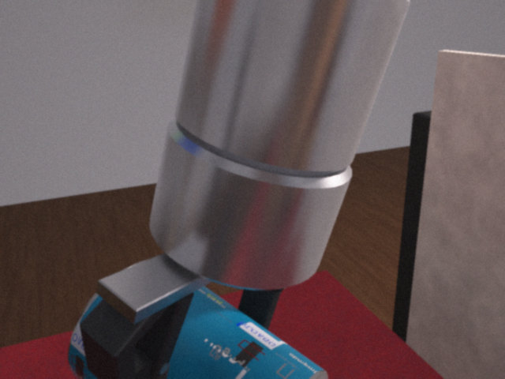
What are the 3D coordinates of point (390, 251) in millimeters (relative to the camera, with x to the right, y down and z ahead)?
(799, 360, 2783)

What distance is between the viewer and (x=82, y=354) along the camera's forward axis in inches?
8.76

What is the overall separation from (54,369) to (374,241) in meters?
2.428

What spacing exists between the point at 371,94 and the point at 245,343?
11.9 cm

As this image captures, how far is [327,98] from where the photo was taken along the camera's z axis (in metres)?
0.146

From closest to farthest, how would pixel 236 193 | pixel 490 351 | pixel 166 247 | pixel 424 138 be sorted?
pixel 236 193
pixel 166 247
pixel 490 351
pixel 424 138

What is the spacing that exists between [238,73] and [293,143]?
0.089 ft

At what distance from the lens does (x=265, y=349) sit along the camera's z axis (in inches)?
8.25

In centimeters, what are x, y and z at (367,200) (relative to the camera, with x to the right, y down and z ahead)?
(84.4, 7.8, 352.5)

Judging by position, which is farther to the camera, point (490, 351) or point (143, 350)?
point (490, 351)

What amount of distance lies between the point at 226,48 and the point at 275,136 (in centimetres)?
3.0

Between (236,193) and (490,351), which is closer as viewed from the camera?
(236,193)

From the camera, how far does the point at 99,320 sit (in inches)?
6.24

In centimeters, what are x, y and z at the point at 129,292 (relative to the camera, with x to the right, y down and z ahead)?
(-4.0, 3.3, 15.6)

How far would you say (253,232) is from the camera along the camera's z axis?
0.527 ft

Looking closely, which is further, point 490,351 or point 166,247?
point 490,351

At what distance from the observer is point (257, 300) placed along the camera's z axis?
25.2 cm

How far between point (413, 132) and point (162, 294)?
1.039m

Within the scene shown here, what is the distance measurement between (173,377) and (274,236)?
83 mm

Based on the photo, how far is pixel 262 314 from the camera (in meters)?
0.252

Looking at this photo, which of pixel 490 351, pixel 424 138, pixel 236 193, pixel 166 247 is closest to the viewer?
pixel 236 193

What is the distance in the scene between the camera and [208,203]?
16.0 centimetres

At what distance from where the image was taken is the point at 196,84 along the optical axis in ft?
0.512
